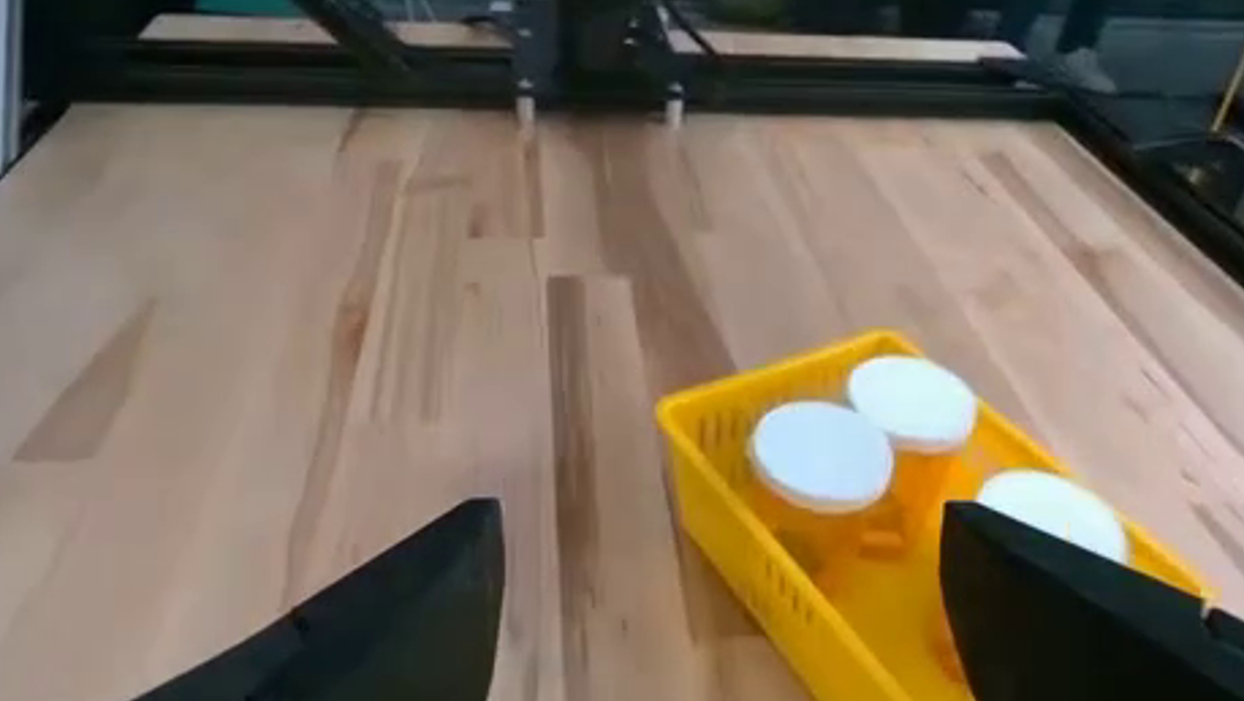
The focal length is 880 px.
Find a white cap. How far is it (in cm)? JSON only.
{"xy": [818, 449], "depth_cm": 28.1}
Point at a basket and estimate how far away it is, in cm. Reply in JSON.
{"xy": [848, 639], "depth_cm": 24.3}
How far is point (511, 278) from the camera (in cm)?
46.9
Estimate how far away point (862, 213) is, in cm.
55.5
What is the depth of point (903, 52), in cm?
76.1
